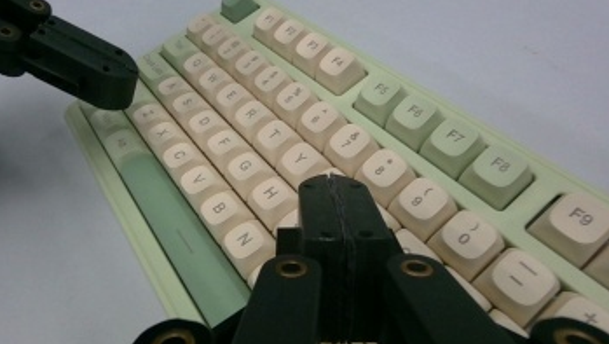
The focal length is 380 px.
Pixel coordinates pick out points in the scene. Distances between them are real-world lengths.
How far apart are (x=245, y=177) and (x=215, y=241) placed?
0.029 m

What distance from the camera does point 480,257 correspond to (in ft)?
0.386

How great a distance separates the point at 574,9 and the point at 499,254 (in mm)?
193

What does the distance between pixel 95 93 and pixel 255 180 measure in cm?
7.7

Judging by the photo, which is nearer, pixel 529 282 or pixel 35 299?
pixel 529 282

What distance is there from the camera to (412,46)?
9.32 inches

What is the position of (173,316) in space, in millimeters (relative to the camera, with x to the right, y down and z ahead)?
(-48, 53, 135)

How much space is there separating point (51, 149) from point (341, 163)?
191 millimetres

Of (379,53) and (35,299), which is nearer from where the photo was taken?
(35,299)

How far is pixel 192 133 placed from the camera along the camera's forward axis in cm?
18.1

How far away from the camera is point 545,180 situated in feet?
0.439

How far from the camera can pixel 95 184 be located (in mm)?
208

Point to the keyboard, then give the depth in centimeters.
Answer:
(414, 110), 15.3 centimeters

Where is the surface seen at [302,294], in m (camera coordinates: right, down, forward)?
(0.000, 0.020, 0.062)

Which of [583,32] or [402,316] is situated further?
[583,32]

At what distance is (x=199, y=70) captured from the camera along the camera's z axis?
8.08 inches

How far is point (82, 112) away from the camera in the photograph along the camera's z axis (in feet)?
0.694

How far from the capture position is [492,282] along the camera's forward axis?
0.113 m
